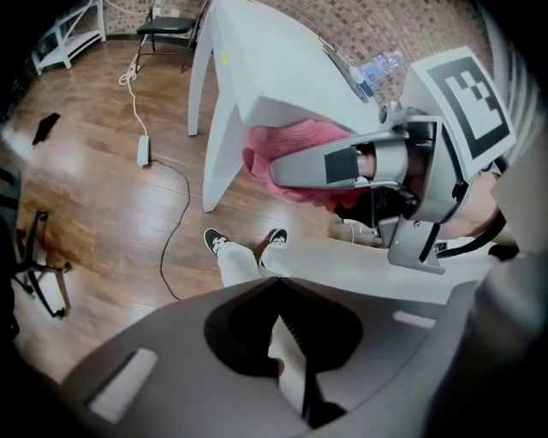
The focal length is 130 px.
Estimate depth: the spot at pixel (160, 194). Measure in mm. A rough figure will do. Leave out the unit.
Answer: 544
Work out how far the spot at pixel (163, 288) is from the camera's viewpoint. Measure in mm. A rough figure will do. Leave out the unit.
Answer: 499
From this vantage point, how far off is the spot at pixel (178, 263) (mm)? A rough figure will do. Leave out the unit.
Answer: 564
